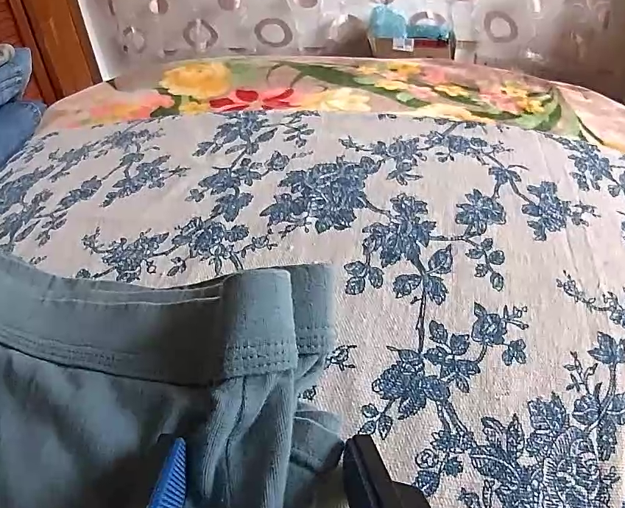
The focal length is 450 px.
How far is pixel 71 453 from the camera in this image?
0.12 meters

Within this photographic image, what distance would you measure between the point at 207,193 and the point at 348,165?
0.266 ft

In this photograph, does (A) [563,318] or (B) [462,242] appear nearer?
(A) [563,318]

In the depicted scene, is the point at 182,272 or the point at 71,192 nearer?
the point at 182,272

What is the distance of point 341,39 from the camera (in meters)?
1.69

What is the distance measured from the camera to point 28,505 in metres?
0.11

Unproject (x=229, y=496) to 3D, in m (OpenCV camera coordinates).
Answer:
(-0.022, 0.065, 0.112)

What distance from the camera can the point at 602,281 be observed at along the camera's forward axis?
18.5cm

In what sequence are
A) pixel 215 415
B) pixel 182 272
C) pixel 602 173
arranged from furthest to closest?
pixel 602 173, pixel 182 272, pixel 215 415

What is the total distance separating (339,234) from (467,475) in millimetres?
123

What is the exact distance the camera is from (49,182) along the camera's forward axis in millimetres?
305

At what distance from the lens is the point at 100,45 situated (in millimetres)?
1791

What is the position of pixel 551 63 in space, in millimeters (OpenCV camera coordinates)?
(939, -787, 1553)

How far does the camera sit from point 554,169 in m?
0.26

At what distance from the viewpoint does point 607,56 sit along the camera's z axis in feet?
4.79

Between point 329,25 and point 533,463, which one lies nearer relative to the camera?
point 533,463

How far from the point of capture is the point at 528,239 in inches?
8.15

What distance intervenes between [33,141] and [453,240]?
387 mm

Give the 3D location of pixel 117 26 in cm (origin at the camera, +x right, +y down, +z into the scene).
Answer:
(-79.6, -103.3, 173.0)

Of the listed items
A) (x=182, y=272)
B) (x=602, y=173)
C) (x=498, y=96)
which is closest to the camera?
(x=182, y=272)

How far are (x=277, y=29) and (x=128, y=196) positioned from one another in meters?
1.67

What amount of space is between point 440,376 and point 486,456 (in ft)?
0.11

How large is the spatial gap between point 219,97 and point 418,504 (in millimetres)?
1097
